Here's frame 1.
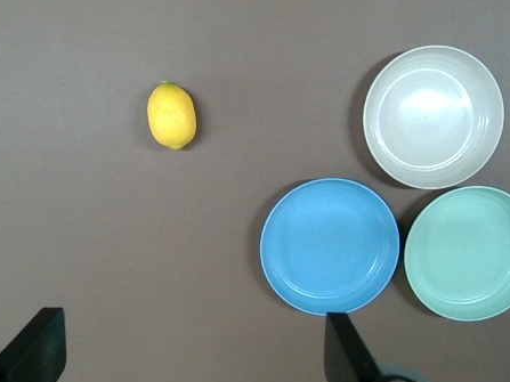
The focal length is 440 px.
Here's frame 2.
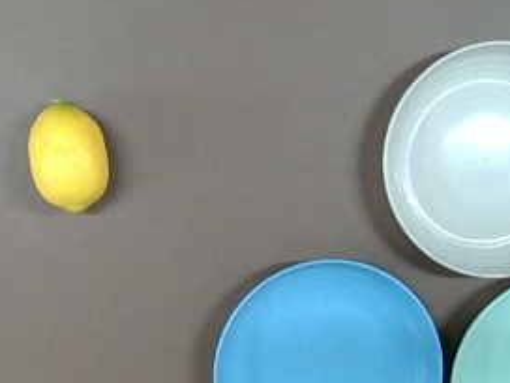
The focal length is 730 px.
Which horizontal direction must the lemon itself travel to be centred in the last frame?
Right.
